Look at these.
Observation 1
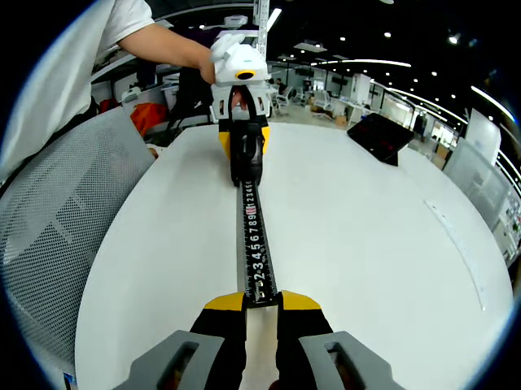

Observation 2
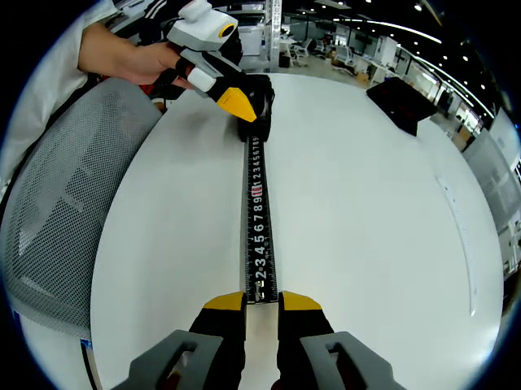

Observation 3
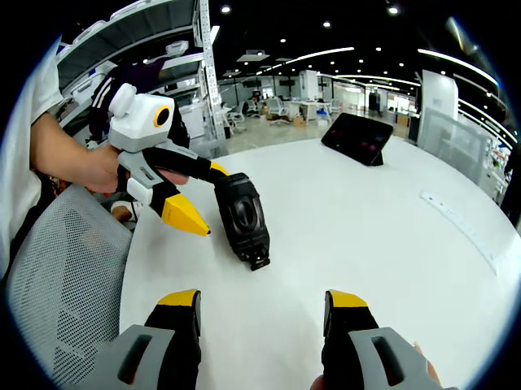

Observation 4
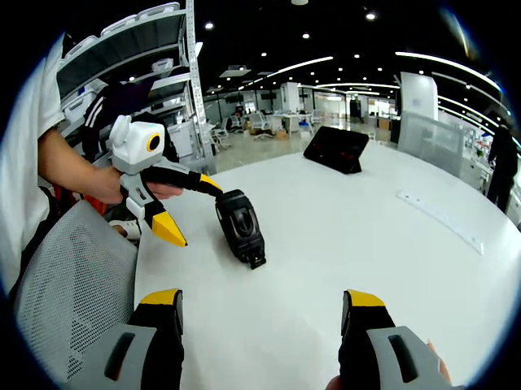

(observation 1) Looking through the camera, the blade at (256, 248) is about 15.1 cm away.
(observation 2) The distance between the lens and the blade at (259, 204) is 16.1 cm.
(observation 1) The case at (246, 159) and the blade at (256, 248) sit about 12.0 cm from each other.
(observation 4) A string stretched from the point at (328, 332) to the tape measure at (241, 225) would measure 16.5 cm.
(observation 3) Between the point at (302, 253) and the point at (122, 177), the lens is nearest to the point at (122, 177).
